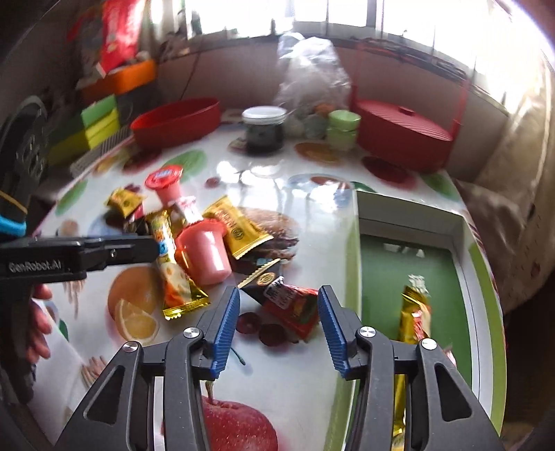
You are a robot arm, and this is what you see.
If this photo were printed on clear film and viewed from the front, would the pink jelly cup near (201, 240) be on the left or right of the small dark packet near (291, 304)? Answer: Left
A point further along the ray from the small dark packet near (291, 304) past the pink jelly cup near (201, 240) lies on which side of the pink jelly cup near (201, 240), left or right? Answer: Left
